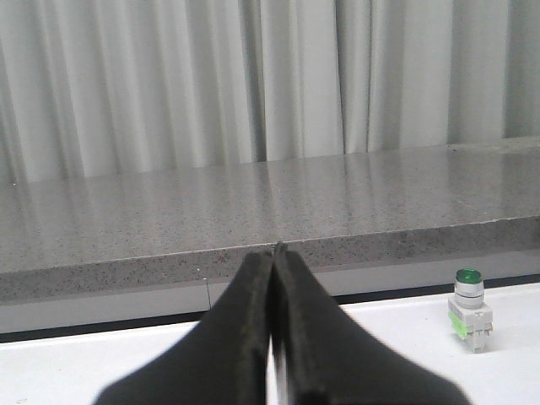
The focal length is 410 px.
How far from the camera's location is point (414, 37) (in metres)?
1.103

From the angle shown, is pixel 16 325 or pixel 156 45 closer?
pixel 16 325

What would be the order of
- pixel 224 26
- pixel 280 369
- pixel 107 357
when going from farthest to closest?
pixel 224 26
pixel 107 357
pixel 280 369

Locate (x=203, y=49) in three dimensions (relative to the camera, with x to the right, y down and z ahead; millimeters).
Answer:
(-169, -339, 1049)

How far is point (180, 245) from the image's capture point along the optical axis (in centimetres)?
54.3

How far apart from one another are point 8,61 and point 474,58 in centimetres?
120.7

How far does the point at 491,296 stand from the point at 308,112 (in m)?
0.680

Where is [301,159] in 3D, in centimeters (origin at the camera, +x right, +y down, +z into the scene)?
(8.1, -6.2, 108.2)

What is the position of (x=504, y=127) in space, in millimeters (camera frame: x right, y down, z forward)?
(641, -154, 1147)

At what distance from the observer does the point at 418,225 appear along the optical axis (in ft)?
1.740

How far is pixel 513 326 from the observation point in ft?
1.528

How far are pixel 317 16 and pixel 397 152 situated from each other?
1.302 ft

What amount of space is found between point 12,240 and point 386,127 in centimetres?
90.7

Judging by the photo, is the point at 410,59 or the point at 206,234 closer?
the point at 206,234

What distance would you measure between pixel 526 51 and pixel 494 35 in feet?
0.379

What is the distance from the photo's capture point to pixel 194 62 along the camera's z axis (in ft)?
3.394

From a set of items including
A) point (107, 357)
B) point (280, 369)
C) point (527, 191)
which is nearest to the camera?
point (280, 369)

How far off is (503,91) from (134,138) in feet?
3.259

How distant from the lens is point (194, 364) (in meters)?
0.066

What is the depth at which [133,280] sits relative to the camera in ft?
1.714

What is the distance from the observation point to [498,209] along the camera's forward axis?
563 mm

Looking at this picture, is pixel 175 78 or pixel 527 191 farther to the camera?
pixel 175 78

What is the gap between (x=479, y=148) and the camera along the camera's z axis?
102.0 centimetres
